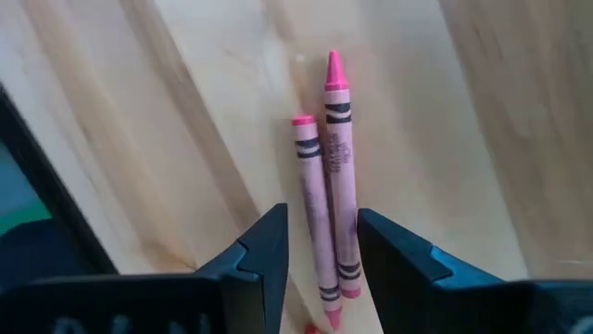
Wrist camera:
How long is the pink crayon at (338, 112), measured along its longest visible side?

0.097 m

